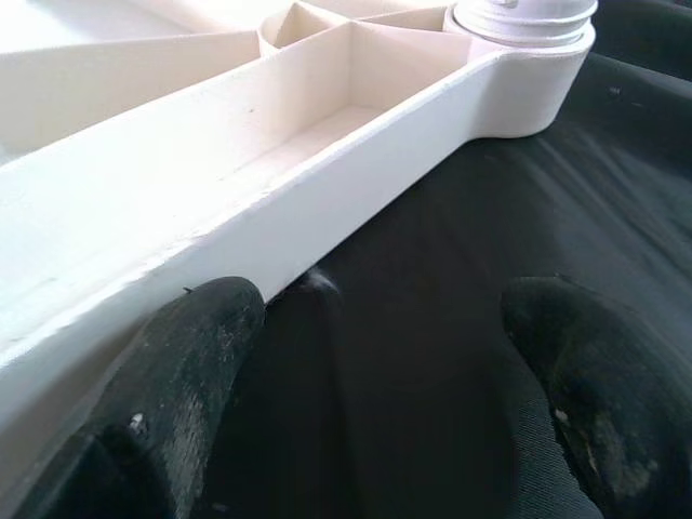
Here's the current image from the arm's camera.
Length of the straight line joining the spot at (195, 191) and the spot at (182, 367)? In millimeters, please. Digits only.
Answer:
103
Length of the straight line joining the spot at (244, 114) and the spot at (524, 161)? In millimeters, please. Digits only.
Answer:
121
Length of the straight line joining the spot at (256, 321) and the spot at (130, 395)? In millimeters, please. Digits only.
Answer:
35
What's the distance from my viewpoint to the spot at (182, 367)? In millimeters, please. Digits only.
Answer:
64
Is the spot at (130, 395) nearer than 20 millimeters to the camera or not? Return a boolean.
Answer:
False
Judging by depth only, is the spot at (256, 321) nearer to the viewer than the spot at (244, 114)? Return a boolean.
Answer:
True
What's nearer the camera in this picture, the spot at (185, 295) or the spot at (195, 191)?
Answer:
spot at (185, 295)
